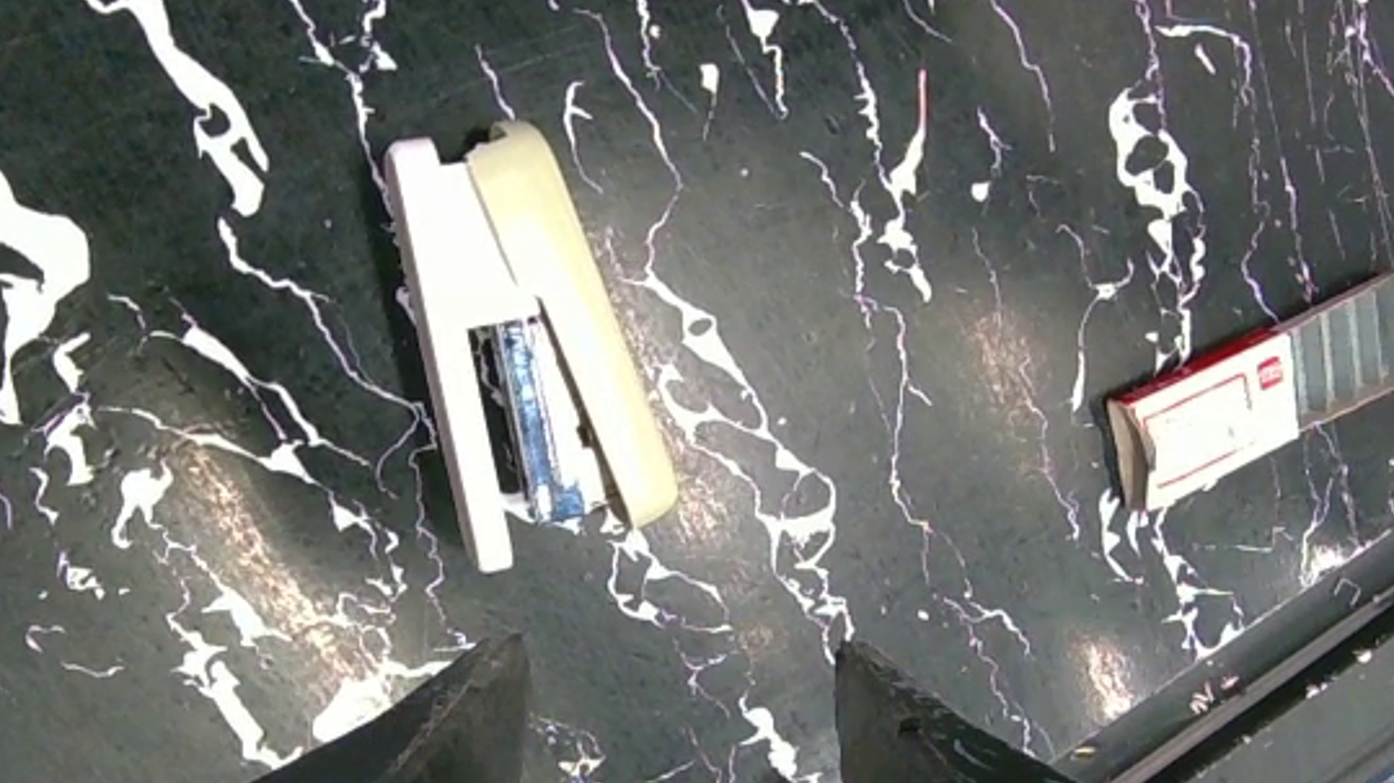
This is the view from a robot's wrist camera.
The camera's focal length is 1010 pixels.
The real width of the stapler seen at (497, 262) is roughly 4.6 centimeters.
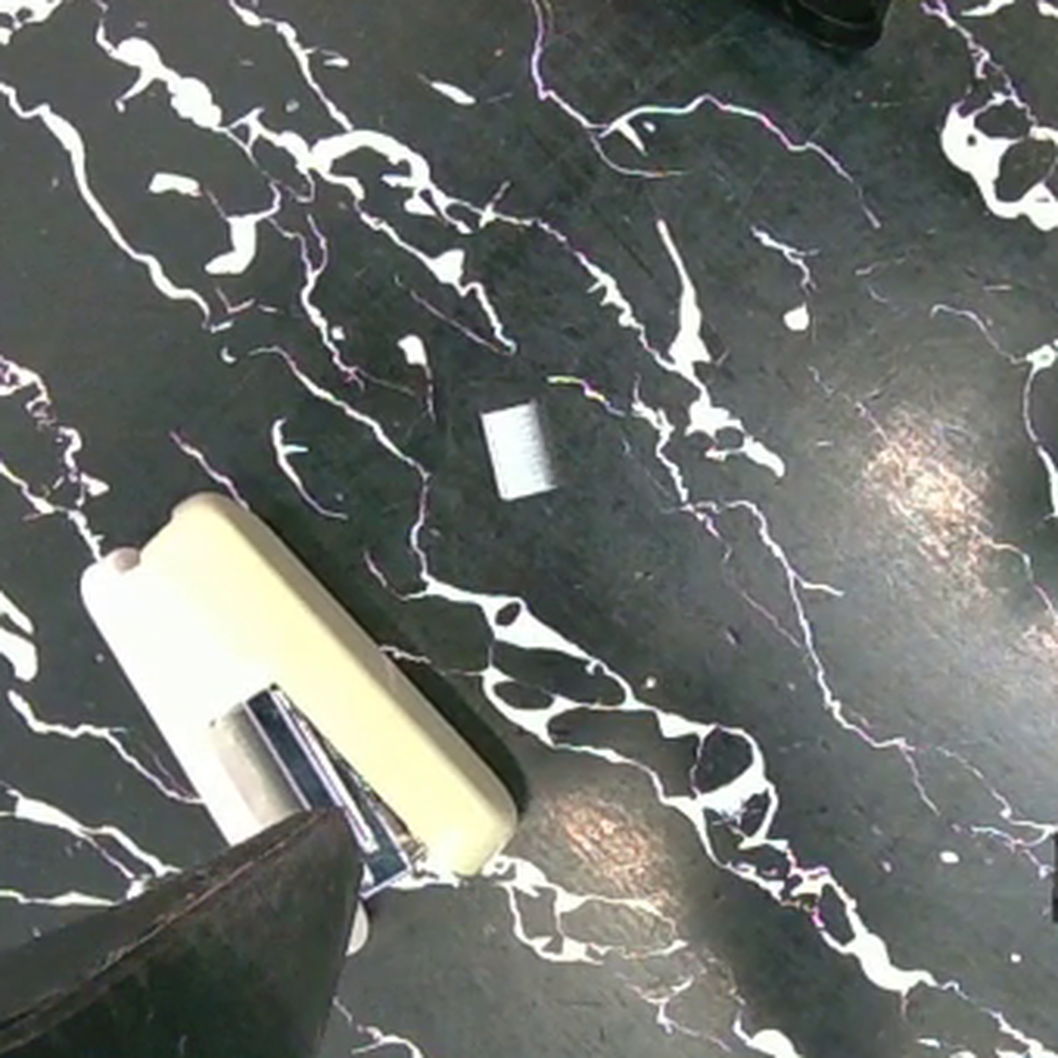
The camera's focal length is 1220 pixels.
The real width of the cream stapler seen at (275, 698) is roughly 5.1 centimeters.
